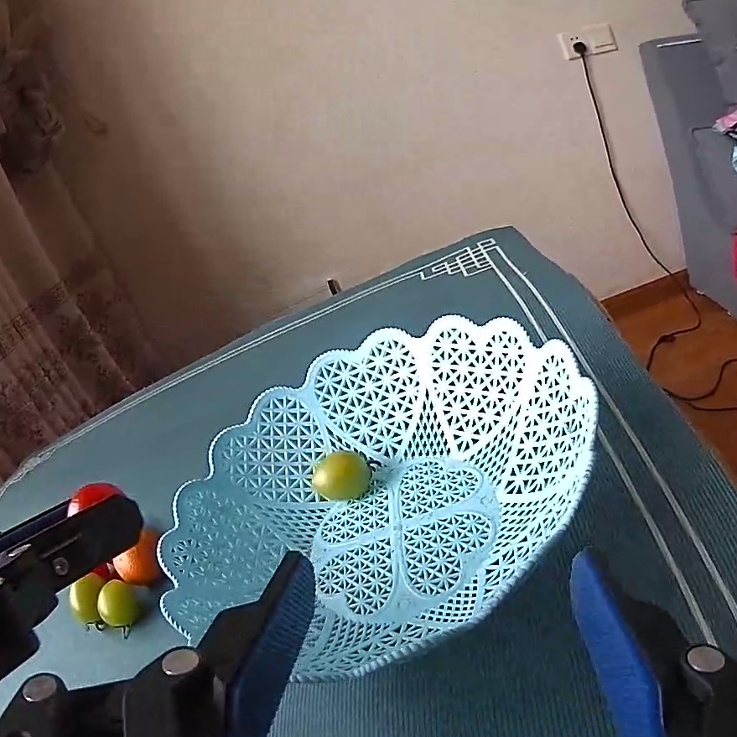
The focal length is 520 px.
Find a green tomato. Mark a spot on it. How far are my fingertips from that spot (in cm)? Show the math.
Where the fingertips would meet: at (447, 569), depth ≈ 12.9 cm
Green tomato: at (343, 475), depth ≈ 27.9 cm
Ahead = object depth − fingertip depth = 27.9 − 12.9 = 15.0 cm
Right of the fingertips ≈ -5.6 cm
Down from the fingertips ≈ -1.0 cm
Total distance = √(ahead² + right² + down²) = √(15.0² + (-5.6)² + (-1.0)²) = 16.0 cm
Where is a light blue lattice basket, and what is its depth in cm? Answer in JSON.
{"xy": [473, 427], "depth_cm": 28.6}
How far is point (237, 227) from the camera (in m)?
1.327
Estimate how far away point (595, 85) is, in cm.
124.8
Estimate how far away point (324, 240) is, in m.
1.402
